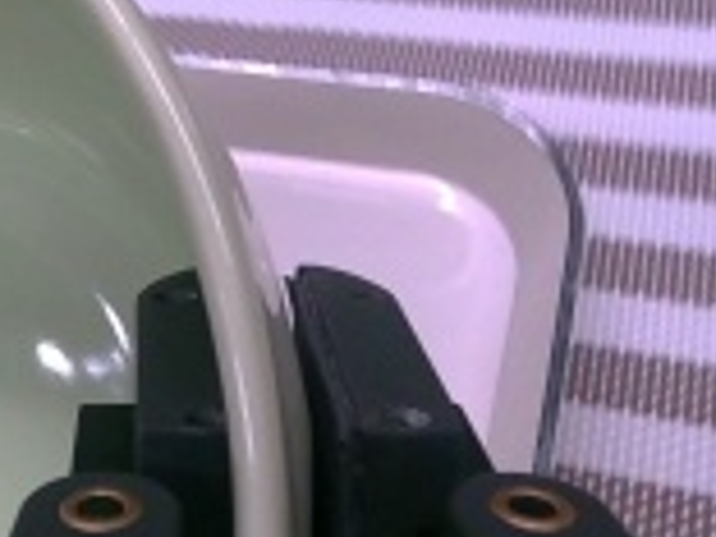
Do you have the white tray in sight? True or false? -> True
